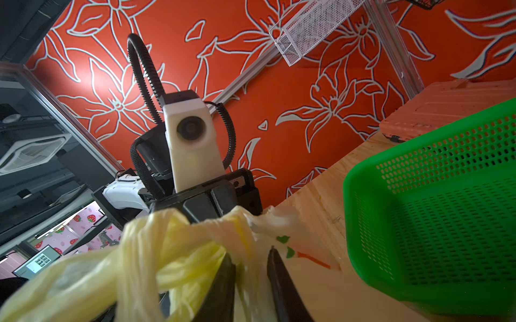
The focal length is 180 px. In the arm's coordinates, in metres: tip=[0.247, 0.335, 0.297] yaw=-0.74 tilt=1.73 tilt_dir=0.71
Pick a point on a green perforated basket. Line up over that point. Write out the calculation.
Green perforated basket: at (430, 195)
Going straight down, the gripper lands at: (253, 259)
Gap right in the picture ≈ 0.227 m
Gap up in the picture ≈ 0.242 m
Picture right, in the arm's axes = (cos(yaw), sin(yaw)) = (cos(-0.74), sin(-0.74)) = (0.738, -0.674)
Picture up, in the arm's axes = (-sin(yaw), cos(yaw)) = (0.674, 0.738)
Move = gap right × picture right + gap up × picture up = 0.227 × (0.738, -0.674) + 0.242 × (0.674, 0.738) = (0.331, 0.026) m
Target = tip + move = (0.247, 0.335) + (0.331, 0.026) = (0.578, 0.361) m
Length of the move = √(0.331² + 0.026²) = 0.332 m
Lined up to begin with (within 0.02 m)? 0.332 ≥ 0.02, so no
